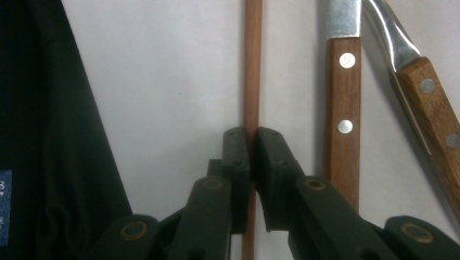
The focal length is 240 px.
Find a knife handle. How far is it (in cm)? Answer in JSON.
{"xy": [343, 118], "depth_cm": 9.9}
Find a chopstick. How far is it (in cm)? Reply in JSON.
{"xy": [252, 65], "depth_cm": 10.4}
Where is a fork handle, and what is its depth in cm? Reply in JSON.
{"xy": [434, 108], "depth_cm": 9.8}
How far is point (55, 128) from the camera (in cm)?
15.4
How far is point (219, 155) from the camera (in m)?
0.11
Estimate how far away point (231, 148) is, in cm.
8.0
